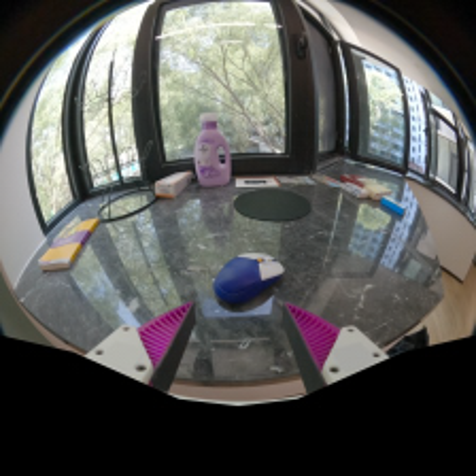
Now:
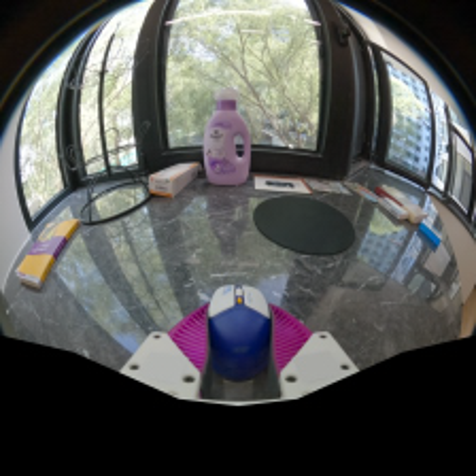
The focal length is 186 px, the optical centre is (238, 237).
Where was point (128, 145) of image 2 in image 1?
[131, 160]
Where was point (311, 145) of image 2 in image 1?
[281, 148]
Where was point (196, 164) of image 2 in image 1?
[189, 173]
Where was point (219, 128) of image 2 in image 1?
[205, 143]
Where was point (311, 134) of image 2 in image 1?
[283, 138]
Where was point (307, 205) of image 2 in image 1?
[275, 193]
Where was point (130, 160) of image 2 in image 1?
[134, 174]
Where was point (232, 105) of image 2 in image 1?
[214, 125]
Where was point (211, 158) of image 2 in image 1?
[201, 166]
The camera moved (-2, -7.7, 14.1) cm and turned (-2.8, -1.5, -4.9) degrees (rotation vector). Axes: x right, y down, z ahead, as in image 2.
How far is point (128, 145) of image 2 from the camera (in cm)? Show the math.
Same point in image 1: (131, 160)
Lens distortion: too large to triangulate
Estimated depth: about 55.1 cm
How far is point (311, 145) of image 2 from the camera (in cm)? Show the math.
Same point in image 1: (281, 148)
Lens distortion: too large to triangulate
Estimated depth: about 56.6 cm
